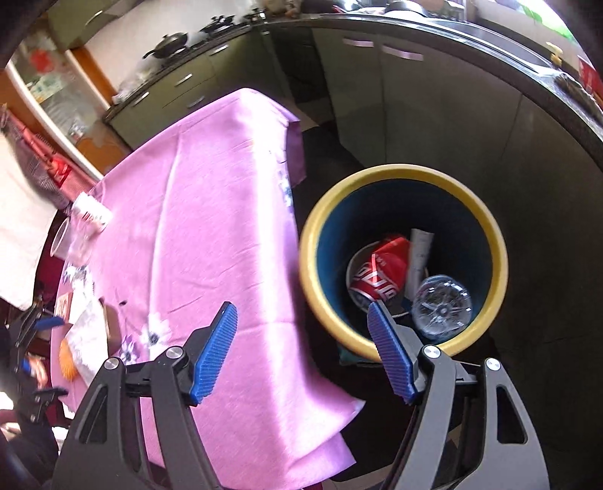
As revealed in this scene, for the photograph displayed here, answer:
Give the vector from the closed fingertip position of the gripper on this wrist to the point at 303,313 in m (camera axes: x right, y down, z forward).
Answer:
(0.002, 0.024, 0.079)

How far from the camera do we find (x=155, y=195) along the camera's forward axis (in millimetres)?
308

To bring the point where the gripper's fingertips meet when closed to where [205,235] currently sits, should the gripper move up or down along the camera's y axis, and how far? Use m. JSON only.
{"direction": "up", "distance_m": 0.050}

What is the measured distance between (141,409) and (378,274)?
0.345 metres

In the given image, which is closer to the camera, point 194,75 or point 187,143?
point 187,143

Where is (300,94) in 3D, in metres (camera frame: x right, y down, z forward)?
(0.003, -0.969, 1.235)

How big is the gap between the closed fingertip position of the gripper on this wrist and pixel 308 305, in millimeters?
94

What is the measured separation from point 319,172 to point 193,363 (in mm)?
1156

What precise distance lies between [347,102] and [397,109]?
0.327m

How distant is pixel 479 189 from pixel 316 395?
1.763ft

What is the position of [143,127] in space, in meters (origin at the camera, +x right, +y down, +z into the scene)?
(-1.205, -0.930, 1.302)

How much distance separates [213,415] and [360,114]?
3.103 ft

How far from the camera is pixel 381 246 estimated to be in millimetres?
326

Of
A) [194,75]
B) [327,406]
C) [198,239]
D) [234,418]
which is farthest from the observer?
[194,75]

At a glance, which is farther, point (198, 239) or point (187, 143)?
point (187, 143)

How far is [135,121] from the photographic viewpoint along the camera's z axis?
1236 millimetres

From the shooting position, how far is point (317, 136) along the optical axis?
128.6 centimetres

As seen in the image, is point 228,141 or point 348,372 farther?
point 348,372

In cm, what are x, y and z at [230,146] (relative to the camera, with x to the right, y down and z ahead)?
(-10.0, -14.6, 30.1)

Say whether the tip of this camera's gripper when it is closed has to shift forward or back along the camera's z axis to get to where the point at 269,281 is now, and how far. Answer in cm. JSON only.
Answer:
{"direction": "forward", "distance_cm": 6.1}

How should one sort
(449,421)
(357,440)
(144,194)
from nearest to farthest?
(449,421), (144,194), (357,440)

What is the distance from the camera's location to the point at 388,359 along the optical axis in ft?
0.268

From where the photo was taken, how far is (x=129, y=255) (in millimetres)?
265

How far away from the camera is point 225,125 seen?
0.331m

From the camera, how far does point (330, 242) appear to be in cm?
28.6

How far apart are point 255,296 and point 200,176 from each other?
199 millimetres

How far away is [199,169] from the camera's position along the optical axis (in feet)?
0.979
